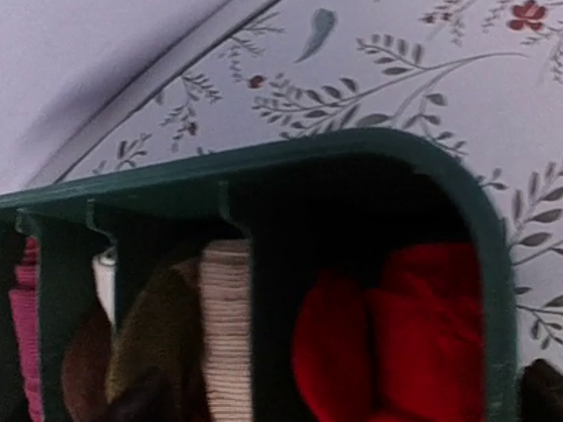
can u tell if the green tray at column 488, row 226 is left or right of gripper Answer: right
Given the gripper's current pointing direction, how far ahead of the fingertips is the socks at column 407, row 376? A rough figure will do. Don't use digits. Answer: one centimetre
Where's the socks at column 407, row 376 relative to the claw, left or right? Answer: right
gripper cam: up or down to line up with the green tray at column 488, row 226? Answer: up
